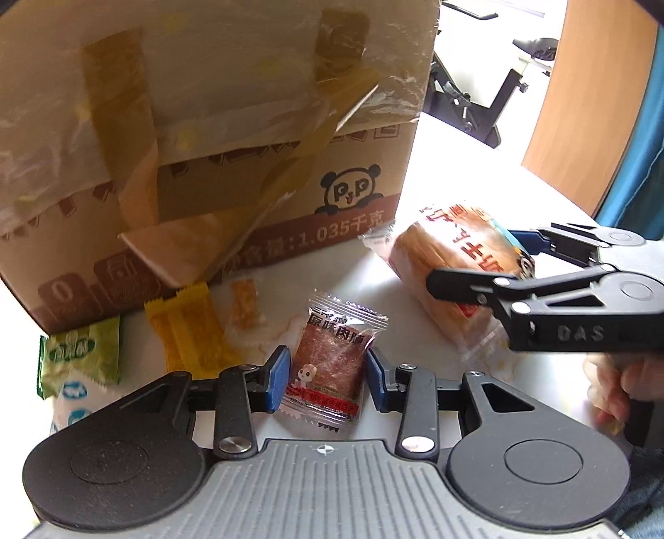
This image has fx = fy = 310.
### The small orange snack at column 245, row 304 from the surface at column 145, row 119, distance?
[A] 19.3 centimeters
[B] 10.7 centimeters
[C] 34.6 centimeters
B

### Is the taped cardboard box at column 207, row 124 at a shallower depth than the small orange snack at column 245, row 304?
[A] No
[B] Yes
B

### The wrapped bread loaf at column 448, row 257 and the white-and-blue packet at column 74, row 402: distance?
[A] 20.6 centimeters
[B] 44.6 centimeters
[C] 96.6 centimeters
A

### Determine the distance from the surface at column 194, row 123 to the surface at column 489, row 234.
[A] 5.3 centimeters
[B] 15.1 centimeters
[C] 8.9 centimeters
B

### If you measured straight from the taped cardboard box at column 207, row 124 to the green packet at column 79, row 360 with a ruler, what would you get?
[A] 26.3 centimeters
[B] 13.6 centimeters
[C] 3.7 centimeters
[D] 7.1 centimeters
B

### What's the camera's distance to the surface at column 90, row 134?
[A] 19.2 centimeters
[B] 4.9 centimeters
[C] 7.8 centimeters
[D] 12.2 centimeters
C

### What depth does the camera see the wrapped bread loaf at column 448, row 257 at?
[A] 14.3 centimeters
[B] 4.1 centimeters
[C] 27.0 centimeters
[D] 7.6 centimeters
A

